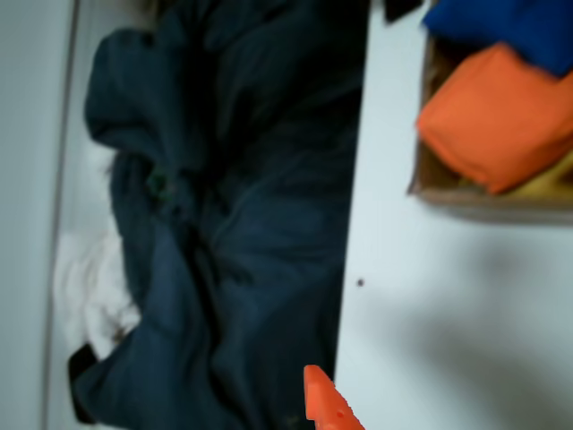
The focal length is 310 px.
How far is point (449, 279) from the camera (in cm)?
25.1
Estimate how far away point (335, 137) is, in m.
0.377
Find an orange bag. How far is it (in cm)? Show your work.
Pixel: (498, 121)
Opposite edges: (454, 71), (558, 159)
Size in pixels = sqrt((558 - 454)^2 + (159 - 71)^2) = 136 px
Physical size: about 6.4 cm
Distance from the camera = focal length * physical size / size in pixels = 310 * 6.4 / 136 = 14.6 cm
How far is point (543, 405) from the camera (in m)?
0.202
